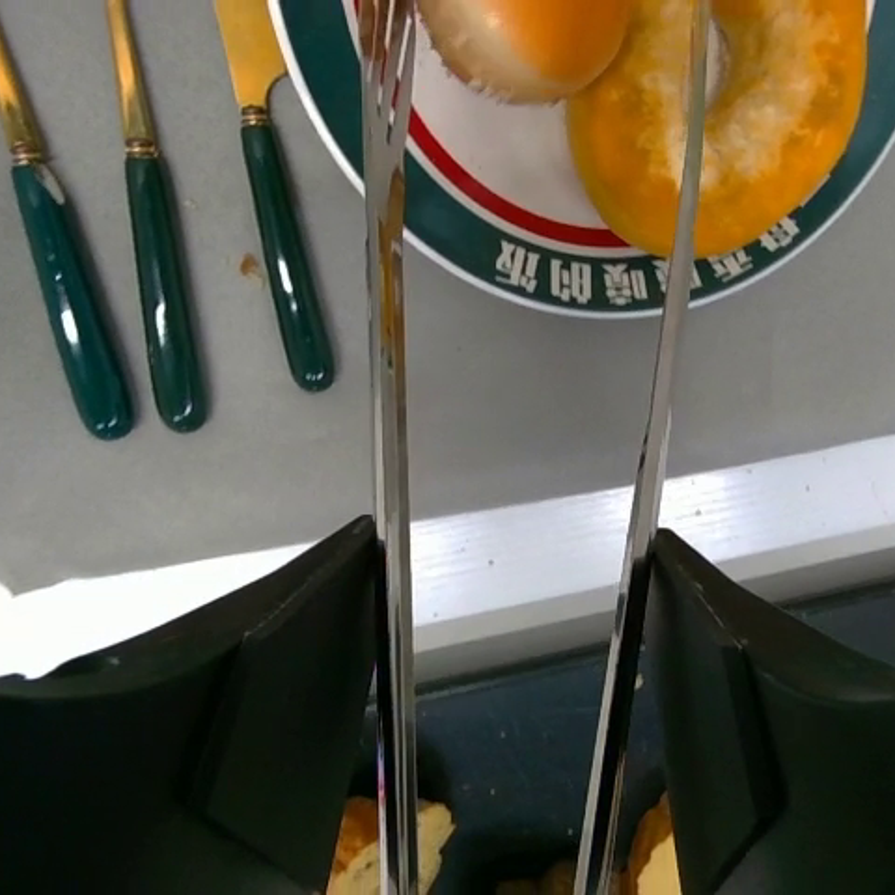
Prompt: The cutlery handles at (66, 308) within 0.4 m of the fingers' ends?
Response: yes

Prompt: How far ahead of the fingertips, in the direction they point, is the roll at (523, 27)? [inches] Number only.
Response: 4

